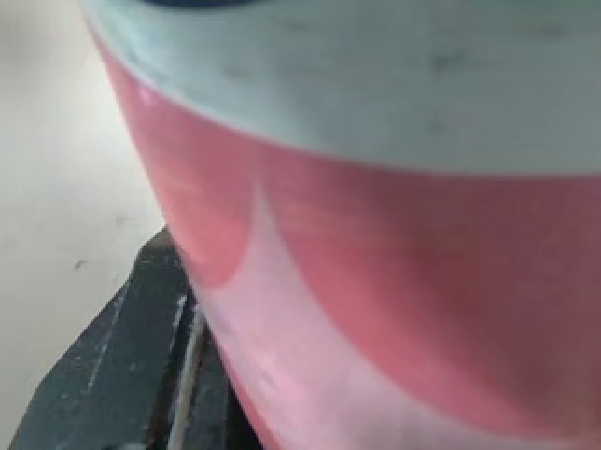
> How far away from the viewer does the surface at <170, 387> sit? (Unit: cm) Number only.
6.3
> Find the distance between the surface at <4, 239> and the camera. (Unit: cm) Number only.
17.7
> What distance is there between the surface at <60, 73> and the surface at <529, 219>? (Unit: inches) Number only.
7.9
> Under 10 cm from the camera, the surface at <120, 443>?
yes
